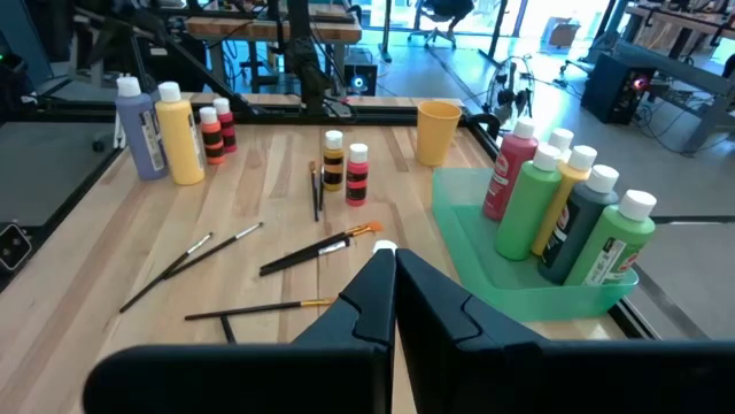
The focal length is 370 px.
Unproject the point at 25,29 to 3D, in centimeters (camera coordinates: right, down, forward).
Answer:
(-261.6, -134.8, 284.7)

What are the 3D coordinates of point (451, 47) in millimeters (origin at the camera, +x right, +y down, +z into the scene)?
(1105, -1951, 4626)

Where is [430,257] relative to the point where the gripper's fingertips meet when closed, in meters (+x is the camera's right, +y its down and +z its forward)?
(0.081, 0.055, 0.404)

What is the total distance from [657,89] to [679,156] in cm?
66.7

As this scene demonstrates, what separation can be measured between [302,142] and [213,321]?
0.445 m

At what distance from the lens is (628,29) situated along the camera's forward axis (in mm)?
3350

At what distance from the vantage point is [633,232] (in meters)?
0.370

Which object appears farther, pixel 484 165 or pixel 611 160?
pixel 611 160

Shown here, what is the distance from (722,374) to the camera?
34 millimetres

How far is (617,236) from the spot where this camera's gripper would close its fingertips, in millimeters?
370

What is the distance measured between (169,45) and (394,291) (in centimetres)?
78.4

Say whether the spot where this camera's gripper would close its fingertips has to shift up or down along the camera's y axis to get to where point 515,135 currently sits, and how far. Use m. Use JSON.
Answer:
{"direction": "up", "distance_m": 0.115}

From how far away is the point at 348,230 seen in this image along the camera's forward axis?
0.545 metres

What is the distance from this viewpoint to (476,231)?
0.567 m

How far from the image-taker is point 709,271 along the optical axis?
5.682 ft

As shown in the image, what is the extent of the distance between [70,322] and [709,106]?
374.7 cm

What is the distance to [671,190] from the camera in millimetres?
2272

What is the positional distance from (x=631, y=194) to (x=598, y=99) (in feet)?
10.901

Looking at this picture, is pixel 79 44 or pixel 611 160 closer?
pixel 79 44

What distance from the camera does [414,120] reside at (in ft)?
2.812

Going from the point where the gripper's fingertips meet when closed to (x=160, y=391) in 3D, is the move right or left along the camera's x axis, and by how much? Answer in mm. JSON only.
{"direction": "left", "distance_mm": 29}

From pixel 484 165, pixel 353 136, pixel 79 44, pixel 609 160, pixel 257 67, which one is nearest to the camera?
pixel 79 44

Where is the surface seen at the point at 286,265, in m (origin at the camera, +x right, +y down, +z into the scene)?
(-0.099, 0.079, 0.478)

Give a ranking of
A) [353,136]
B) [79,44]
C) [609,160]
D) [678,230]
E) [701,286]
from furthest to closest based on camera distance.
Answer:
[609,160] > [678,230] > [701,286] > [353,136] > [79,44]

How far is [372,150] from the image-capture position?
0.757m

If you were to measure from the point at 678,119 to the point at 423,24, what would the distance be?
2.934 metres

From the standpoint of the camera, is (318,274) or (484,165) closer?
(318,274)
